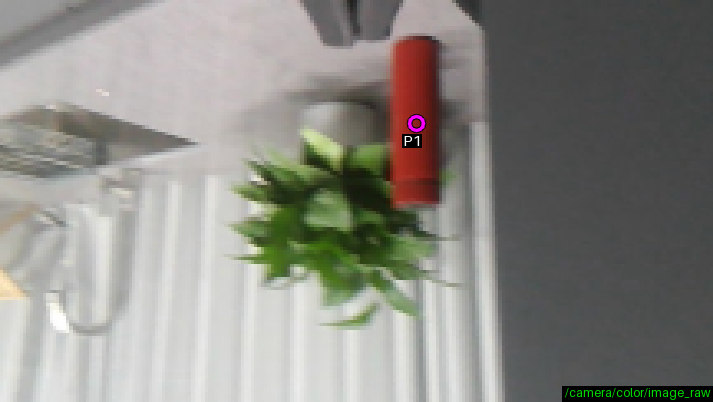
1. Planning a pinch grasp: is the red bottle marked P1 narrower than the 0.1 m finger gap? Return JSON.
{"answer": true}
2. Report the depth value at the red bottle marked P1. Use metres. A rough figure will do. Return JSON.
{"answer_m": 0.78}
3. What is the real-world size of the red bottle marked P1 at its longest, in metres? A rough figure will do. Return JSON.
{"answer_m": 0.23}
